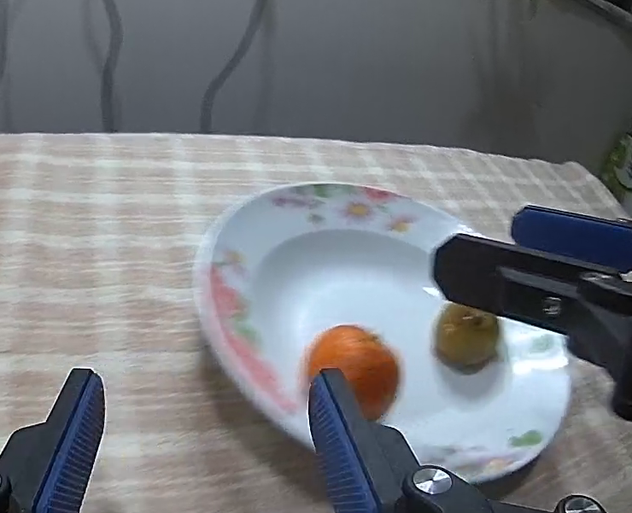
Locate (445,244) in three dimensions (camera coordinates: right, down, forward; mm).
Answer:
(37, -3, 146)

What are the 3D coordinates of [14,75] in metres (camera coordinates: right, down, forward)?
(-0.290, -0.181, 0.433)

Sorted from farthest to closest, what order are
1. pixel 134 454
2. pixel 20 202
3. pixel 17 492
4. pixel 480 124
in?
pixel 480 124
pixel 20 202
pixel 134 454
pixel 17 492

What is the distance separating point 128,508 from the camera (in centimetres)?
15.5

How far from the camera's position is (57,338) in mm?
198

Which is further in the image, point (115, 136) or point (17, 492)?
point (115, 136)

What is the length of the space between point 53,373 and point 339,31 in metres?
0.477

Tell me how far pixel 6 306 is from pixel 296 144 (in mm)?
247

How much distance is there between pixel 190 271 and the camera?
0.835 ft

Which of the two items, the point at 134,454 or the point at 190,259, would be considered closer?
the point at 134,454

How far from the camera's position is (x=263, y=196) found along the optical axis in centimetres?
26.2

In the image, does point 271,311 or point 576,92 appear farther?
point 576,92

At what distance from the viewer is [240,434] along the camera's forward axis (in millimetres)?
193

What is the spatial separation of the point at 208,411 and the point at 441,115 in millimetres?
571

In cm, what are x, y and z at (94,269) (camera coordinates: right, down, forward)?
(-10.5, 0.6, 23.5)

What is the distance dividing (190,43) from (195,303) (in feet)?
1.148

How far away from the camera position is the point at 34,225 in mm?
242

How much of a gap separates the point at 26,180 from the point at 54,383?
0.143 meters

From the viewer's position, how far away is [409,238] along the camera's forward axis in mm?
291

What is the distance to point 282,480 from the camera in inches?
7.16

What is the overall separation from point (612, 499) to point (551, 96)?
2.139 feet

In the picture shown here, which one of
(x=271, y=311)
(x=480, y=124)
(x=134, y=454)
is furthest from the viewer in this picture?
(x=480, y=124)

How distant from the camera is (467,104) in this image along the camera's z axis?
2.204 feet
